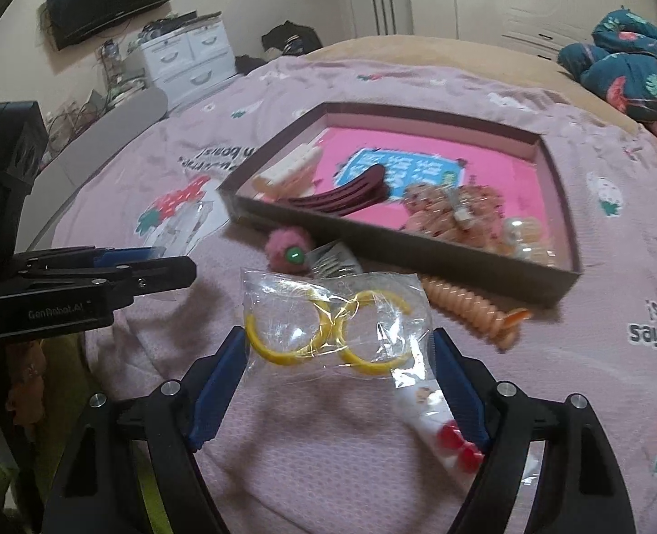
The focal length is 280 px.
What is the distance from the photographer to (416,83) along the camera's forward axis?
0.431 metres

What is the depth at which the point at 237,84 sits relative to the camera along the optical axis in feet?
2.033

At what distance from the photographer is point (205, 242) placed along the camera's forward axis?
0.256m

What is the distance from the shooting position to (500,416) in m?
0.060

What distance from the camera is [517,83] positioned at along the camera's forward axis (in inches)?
19.28

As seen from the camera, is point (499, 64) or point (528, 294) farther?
point (499, 64)

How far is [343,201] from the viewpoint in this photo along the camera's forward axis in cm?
24.1

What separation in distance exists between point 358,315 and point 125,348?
8.48 inches

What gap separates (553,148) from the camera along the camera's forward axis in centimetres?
26.1

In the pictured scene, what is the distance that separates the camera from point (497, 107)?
0.342 metres

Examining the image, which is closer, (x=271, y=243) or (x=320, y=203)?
(x=271, y=243)

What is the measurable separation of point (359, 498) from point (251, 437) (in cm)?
7.1

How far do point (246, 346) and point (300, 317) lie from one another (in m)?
0.027

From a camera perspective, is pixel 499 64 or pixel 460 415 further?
pixel 499 64

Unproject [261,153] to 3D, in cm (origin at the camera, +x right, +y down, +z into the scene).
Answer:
(-7.4, -12.3, 28.1)

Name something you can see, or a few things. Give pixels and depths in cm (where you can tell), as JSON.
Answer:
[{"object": "orange spiral hair tie", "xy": [468, 311]}, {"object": "pink pompom", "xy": [291, 247], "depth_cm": 20.3}]

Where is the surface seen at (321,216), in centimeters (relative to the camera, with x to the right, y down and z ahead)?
(-0.5, -3.5, 19.3)

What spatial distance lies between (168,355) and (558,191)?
1.183ft
